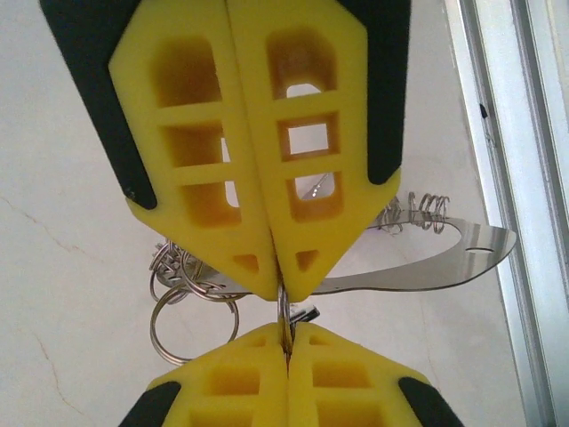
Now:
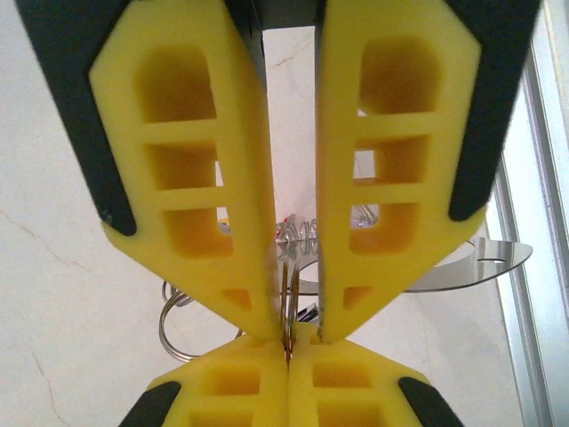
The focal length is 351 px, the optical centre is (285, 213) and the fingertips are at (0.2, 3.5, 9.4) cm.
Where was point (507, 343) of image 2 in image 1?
[507, 329]
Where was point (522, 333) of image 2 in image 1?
[522, 318]
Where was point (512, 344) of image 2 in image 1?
[512, 331]
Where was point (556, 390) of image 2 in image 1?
[556, 375]
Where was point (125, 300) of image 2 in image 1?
[126, 286]
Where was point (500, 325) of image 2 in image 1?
[501, 313]
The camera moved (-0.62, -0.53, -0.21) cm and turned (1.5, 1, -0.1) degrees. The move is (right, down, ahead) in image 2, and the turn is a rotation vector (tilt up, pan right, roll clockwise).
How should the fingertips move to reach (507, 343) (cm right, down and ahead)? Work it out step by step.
Same point in image 1: (507, 329)
Lens distortion: small
Corrected for the turn = (507, 329) rotated by (-1.5, -1, 0.1) degrees = (500, 338)
Disparity in x = 500 - 507 = -7 px, too small to triangulate
Depth: about 24.9 cm
Right of the camera: about 16.0 cm
Down from the camera: about 9.4 cm
From the fingertips = (right, down, depth) - fingertips = (16.0, 9.4, 24.9) - (0.2, 3.5, 9.4) = (15.8, 5.9, 15.5) cm
Between the fingers? no
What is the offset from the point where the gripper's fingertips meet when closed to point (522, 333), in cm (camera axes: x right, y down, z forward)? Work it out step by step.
Same point in image 1: (522, 318)
Lens distortion: small
Corrected for the turn = (522, 318) rotated by (-1.5, -1, 0.1) degrees = (515, 327)
Disparity in x = 515 - 522 = -7 px, too small to triangulate
Depth: about 24.6 cm
Right of the camera: about 16.9 cm
Down from the camera: about 8.5 cm
From the fingertips = (right, down, depth) - fingertips = (16.9, 8.5, 24.6) - (0.2, 3.5, 9.4) = (16.7, 5.0, 15.2) cm
Between the fingers? no
